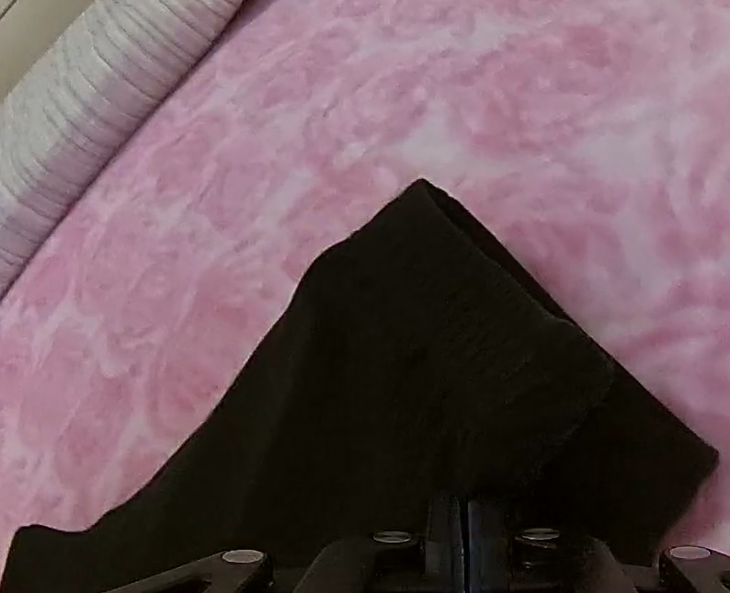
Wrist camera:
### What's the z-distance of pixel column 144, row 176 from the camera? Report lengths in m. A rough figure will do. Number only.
0.64

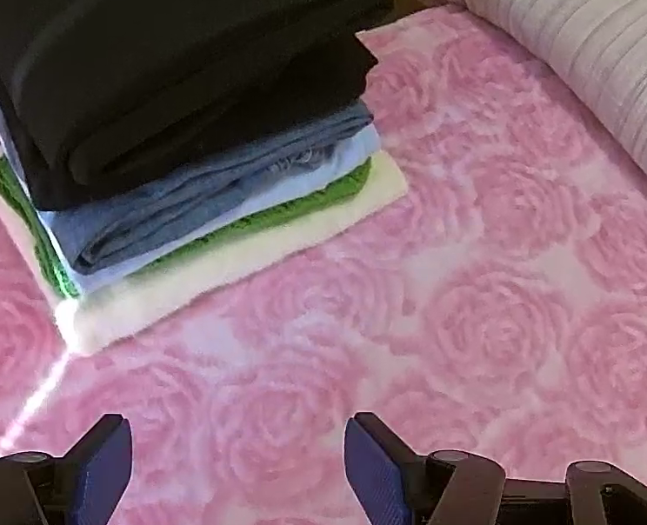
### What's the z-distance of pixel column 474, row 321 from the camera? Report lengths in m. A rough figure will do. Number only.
0.61

